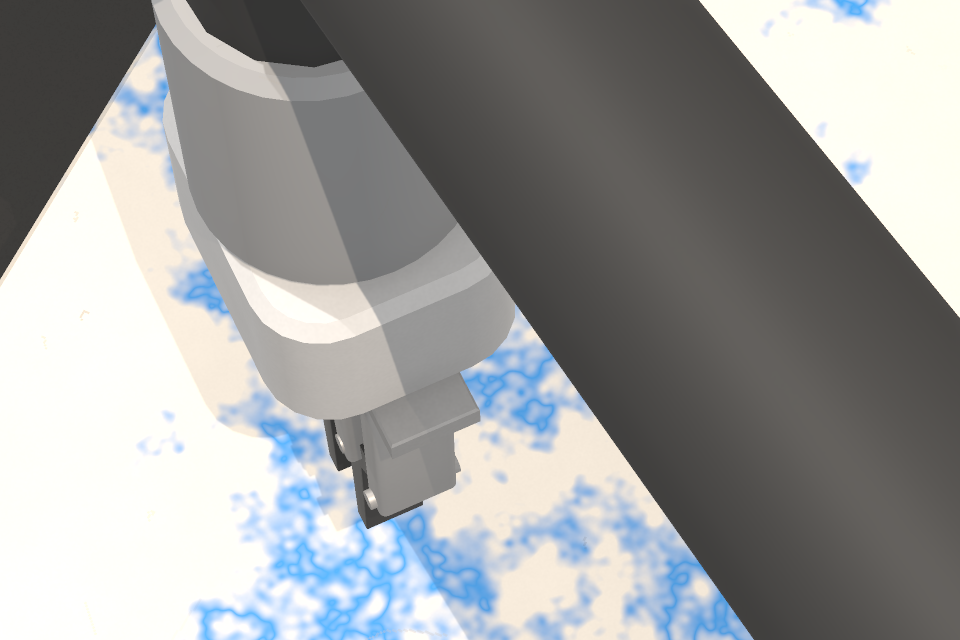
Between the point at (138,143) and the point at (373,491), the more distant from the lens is the point at (138,143).
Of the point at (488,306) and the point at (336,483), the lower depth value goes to the point at (488,306).
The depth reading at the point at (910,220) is 101 cm.
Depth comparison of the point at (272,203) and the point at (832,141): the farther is the point at (832,141).
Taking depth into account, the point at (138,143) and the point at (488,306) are 30 cm apart.
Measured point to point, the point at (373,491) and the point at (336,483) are 16 cm apart.
